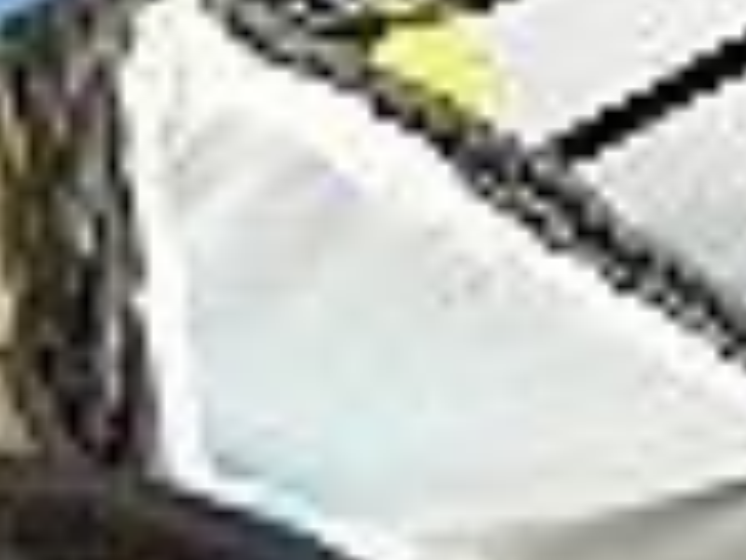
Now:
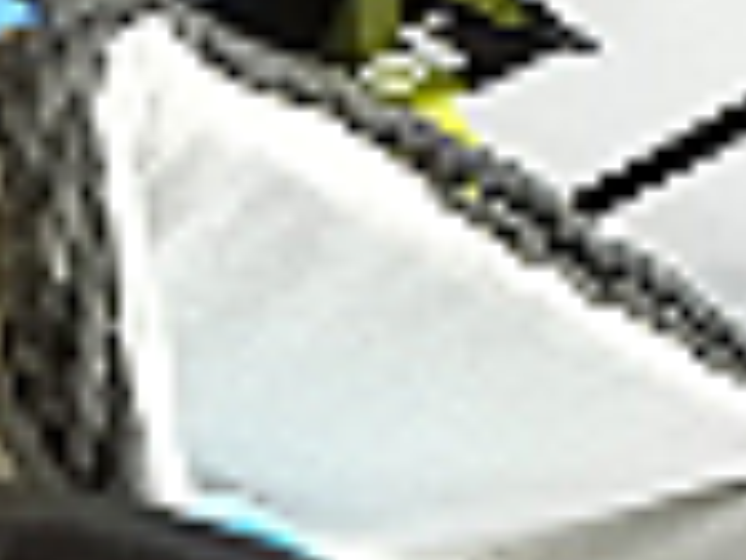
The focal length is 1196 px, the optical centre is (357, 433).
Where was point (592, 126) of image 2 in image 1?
[597, 53]
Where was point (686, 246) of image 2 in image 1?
[690, 178]
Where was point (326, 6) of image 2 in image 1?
out of view
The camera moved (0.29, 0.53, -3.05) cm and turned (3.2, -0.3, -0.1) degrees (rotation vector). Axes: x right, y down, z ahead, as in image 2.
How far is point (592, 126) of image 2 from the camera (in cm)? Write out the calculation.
In image 1: (597, 53)
Lens distortion: small
Without the rotation = (597, 53) rotated by (-3.2, 0.3, 0.1) degrees = (600, 125)
Parallax in x = 600 - 592 = 8 px, too small to triangulate
Estimated depth ≈ 143.6 cm
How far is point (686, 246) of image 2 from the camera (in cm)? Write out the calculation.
In image 1: (690, 178)
Lens distortion: small
Without the rotation = (690, 178) rotated by (-3.2, 0.3, 0.1) degrees = (694, 247)
Parallax in x = 694 - 686 = 8 px, too small to triangulate
Estimated depth ≈ 170.7 cm
